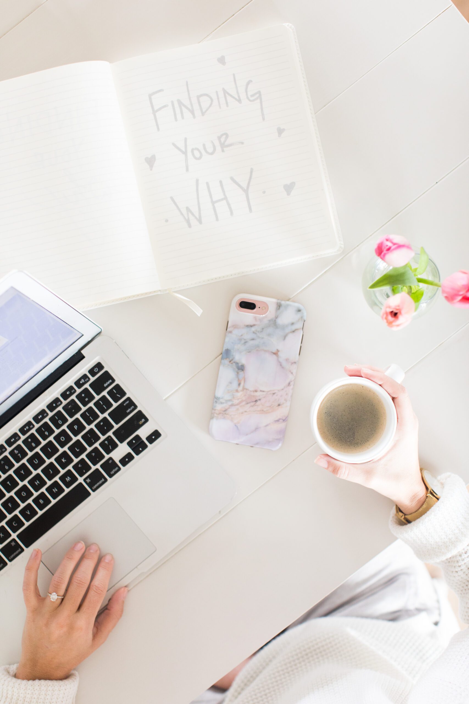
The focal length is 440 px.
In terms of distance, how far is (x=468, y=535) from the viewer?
1.91 feet

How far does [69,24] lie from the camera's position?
628mm

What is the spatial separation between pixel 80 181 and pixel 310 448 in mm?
477

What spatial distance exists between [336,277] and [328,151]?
175 millimetres

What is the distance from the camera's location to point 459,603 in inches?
25.4

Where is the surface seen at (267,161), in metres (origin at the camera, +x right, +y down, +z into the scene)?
(0.04, -0.26, 0.59)

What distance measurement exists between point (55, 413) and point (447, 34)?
2.43ft

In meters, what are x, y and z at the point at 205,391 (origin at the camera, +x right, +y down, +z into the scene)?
(-0.04, 0.05, 0.61)

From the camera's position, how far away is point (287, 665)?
772 mm

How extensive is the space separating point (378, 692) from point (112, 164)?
33.9 inches

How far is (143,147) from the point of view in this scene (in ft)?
1.97

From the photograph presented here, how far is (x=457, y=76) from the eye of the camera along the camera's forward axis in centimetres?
60

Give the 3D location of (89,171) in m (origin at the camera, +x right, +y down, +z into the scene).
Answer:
(-0.20, -0.25, 0.59)

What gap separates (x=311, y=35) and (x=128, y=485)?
2.18 feet

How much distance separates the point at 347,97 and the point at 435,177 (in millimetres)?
164

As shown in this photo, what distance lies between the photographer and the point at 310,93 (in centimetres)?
61

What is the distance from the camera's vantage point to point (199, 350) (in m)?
0.61

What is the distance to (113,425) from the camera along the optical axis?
581 millimetres
